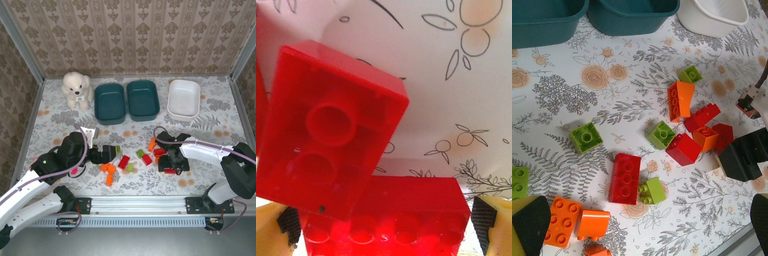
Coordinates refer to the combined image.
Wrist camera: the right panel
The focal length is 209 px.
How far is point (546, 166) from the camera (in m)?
0.254
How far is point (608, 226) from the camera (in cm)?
26.4
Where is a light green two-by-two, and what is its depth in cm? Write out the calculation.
Position in the image: (585, 138)
Opposite edges: (573, 144), (597, 131)
Size in the image = √((597 − 573)² + (144 − 131)²) = 27 px
Physical size ≈ 3.4 cm
Depth = focal length × physical size ÷ size in the image = 209 × 3.4 ÷ 27 = 26.3 cm
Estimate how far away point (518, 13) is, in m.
0.293
